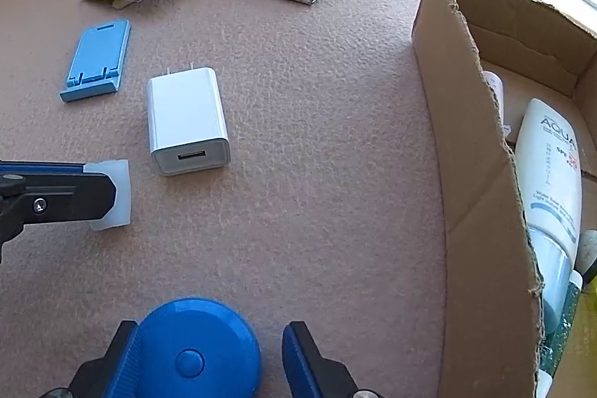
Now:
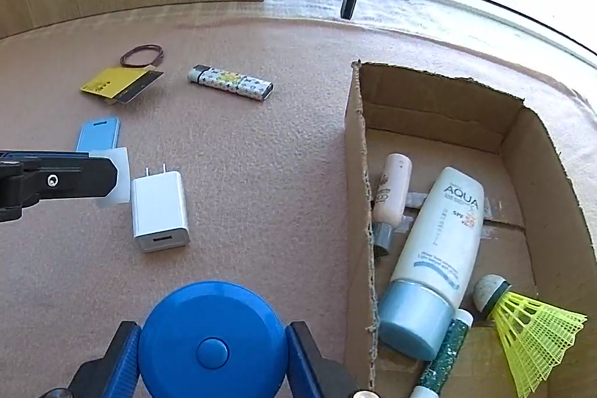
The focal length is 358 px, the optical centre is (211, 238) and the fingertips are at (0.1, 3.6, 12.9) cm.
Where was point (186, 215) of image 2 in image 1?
[225, 124]
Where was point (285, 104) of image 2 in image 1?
[337, 10]
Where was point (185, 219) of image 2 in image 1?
[224, 128]
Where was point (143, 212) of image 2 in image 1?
[164, 118]
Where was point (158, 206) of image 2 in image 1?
[185, 112]
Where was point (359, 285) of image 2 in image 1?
[481, 228]
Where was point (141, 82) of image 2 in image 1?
out of view
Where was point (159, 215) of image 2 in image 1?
[186, 127]
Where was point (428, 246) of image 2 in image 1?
[542, 185]
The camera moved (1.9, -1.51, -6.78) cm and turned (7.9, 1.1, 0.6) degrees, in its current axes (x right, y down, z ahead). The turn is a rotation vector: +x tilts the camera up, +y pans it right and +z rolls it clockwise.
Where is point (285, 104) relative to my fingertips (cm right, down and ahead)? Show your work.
Same point in image 1: (337, 10)
Lens distortion: too large to triangulate
Estimated depth ~ 29.5 cm
Right of the camera ~ 6.5 cm
Down from the camera ~ -11.8 cm
From the fingertips = (right, down, depth) - fingertips = (6.5, -11.8, 29.5) - (0.1, 3.6, 12.9) = (6.4, -15.4, 16.6) cm
Between the fingers? no
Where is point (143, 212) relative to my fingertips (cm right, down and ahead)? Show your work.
Same point in image 1: (164, 118)
Lens distortion: too large to triangulate
Estimated depth ~ 22.6 cm
Right of the camera = (x - centre x) * depth / focal length = (143 - 211) * 22.6 / 358 = -4.3 cm
Down from the camera = (y - centre y) * depth / focal length = (212 - 238) * 22.6 / 358 = -1.6 cm
From the fingertips = (right, down, depth) - fingertips = (-4.3, -1.6, 22.6) - (0.1, 3.6, 12.9) = (-4.4, -5.2, 9.7) cm
Between the fingers? no
